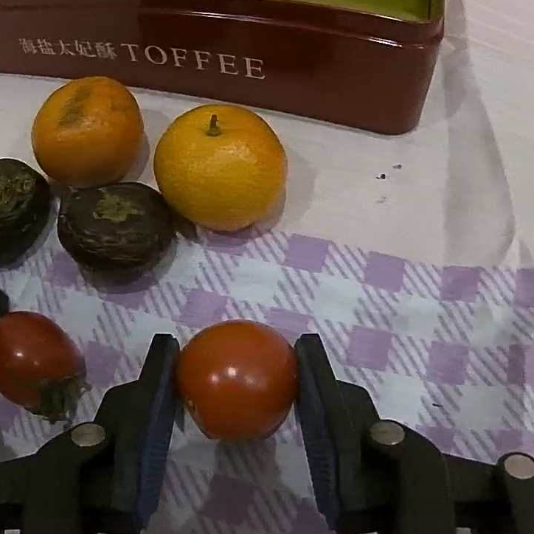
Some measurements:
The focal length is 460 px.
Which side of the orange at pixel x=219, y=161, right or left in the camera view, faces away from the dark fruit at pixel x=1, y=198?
right
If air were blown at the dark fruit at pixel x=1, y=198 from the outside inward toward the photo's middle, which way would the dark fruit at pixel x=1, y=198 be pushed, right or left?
right
